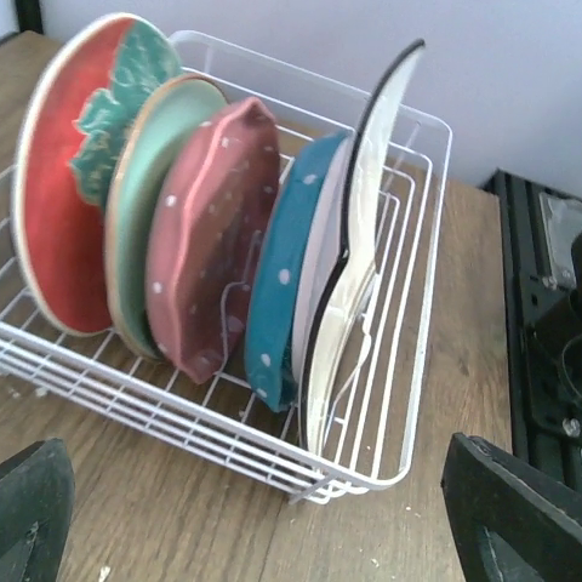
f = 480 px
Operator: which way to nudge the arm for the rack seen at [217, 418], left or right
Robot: left
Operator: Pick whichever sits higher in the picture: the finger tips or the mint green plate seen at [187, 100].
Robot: the mint green plate seen at [187, 100]
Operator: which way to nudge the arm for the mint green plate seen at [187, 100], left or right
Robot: left
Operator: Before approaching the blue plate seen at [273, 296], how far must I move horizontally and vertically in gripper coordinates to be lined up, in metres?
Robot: 0.008 m to the right, 0.034 m down
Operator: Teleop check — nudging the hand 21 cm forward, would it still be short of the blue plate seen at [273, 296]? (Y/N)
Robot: N
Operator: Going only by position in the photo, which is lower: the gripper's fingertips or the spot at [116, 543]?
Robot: the spot at [116, 543]
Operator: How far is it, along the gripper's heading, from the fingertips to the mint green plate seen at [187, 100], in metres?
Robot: approx. 0.255 m
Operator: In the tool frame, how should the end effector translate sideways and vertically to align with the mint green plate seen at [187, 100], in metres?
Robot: 0.045 m to the left, 0.058 m up
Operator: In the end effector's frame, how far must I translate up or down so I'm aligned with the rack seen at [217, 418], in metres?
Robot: 0.090 m down
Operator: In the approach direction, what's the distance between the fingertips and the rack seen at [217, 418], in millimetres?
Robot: approx. 124 mm
